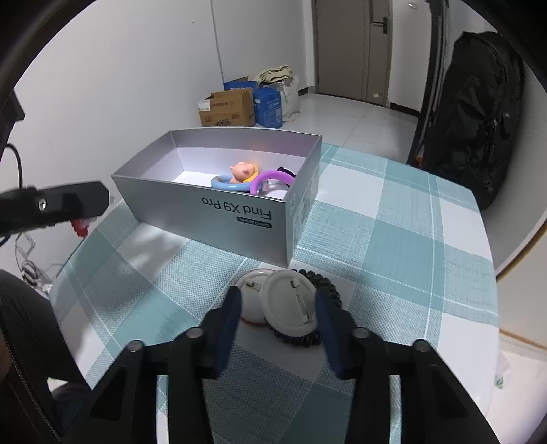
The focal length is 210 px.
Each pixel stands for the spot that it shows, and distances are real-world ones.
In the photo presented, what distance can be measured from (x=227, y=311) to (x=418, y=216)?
0.19 m

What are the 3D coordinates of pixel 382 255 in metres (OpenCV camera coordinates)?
(0.081, 0.014, 0.151)

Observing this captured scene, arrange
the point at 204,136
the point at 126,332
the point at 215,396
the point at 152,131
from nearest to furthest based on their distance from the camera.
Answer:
the point at 215,396, the point at 126,332, the point at 204,136, the point at 152,131

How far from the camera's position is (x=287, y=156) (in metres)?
0.19

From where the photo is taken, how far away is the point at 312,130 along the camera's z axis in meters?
1.27

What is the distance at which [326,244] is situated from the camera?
0.535ft

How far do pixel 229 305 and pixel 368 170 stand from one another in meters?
0.22

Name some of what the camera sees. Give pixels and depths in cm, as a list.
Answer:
- teal-and-white checked tablecloth [393,239]: 16.0 cm
- silver-grey box [219,208]: 12.6 cm
- white badges [289,304]: 11.8 cm

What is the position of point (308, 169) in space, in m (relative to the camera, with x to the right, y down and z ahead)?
(0.020, -0.046, 0.137)

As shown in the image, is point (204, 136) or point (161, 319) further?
point (204, 136)

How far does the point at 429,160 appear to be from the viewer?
14.67 inches

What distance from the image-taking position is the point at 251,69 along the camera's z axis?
3.772 ft

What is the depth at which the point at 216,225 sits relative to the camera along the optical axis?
14.1 cm

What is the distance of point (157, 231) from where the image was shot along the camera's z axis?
18.3 cm

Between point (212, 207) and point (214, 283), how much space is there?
56 mm

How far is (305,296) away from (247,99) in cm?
108.4

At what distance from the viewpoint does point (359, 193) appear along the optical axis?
0.20 meters

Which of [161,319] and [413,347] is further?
[161,319]
